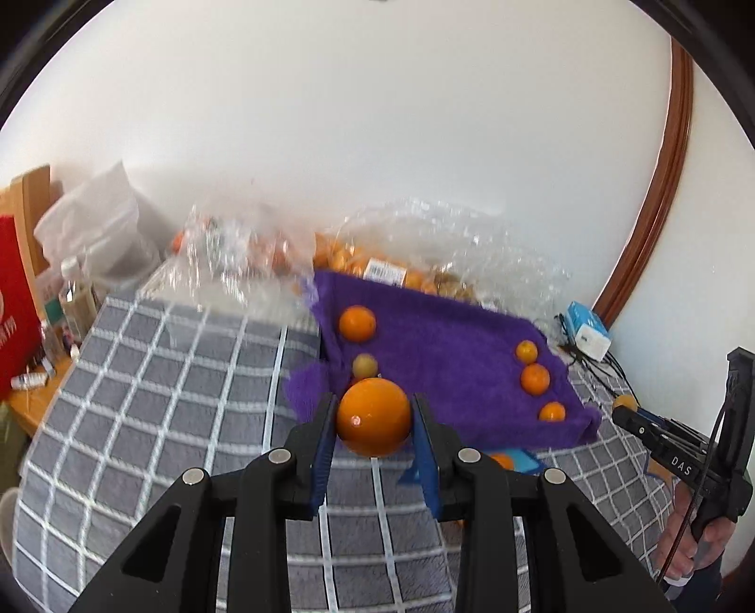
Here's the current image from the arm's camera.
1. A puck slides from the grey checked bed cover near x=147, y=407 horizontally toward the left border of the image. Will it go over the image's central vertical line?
no
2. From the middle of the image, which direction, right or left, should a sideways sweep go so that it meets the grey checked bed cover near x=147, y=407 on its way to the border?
left
